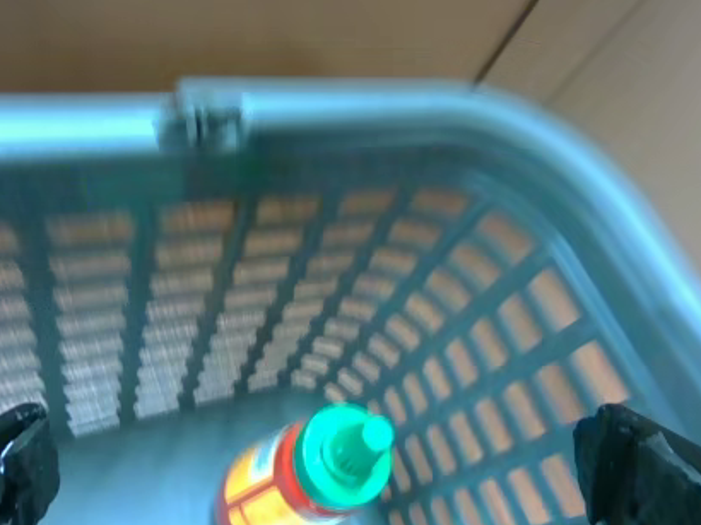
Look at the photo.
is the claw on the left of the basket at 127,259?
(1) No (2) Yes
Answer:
1
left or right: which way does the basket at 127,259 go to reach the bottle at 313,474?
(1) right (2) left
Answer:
1
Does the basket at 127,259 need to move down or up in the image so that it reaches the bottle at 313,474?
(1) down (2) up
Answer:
1
